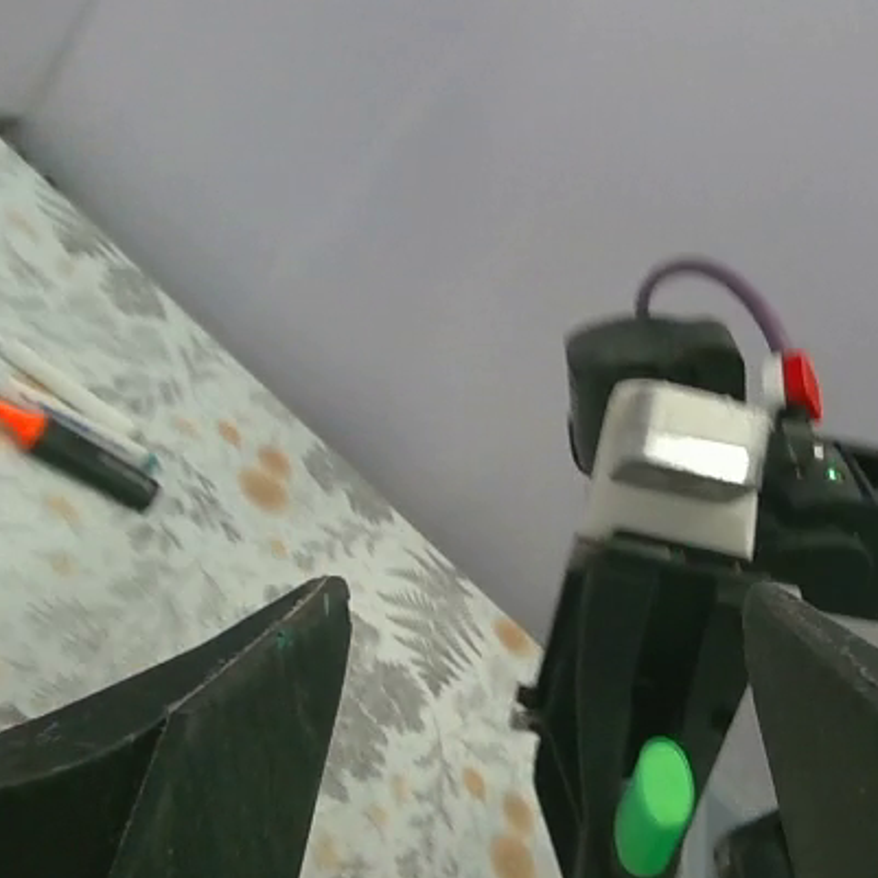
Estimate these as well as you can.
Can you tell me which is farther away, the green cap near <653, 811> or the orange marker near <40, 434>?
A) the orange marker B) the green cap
A
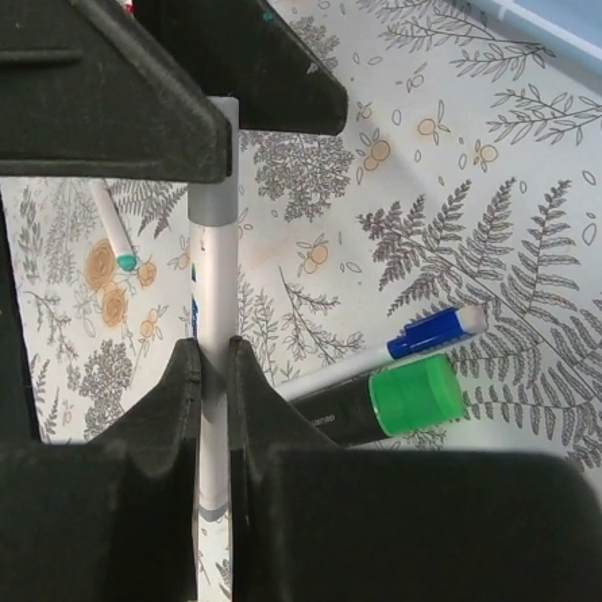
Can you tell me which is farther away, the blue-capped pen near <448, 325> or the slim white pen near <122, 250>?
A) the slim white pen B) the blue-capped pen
A
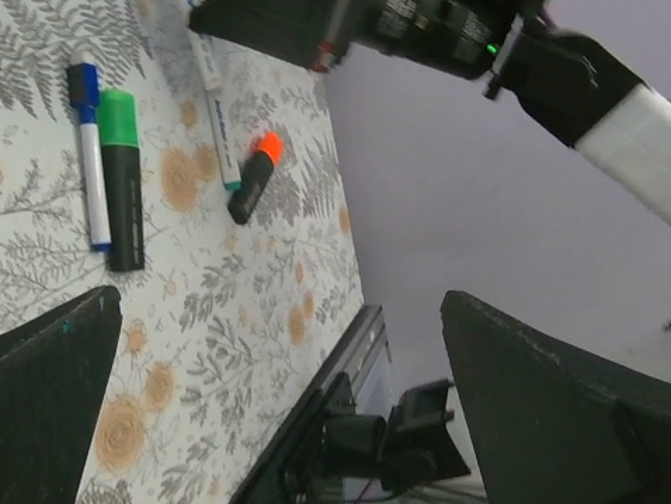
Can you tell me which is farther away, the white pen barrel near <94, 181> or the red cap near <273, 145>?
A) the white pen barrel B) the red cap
B
